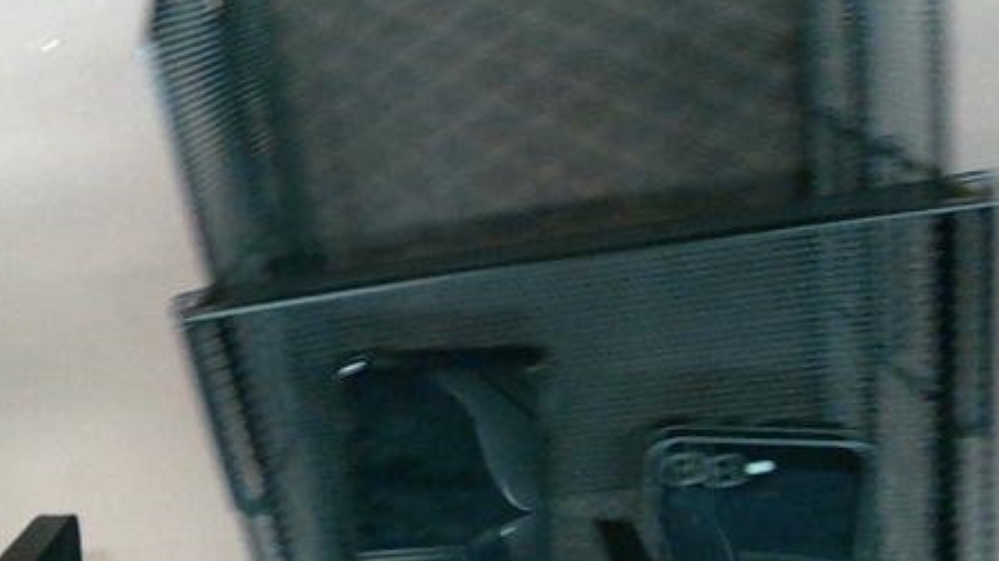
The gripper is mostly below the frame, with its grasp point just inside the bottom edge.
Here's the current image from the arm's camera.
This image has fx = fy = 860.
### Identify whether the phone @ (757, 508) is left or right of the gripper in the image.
right

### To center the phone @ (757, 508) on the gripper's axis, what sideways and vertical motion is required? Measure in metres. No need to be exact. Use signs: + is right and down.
0.13, 0.05

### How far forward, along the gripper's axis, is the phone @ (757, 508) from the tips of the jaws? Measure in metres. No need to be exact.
0.12

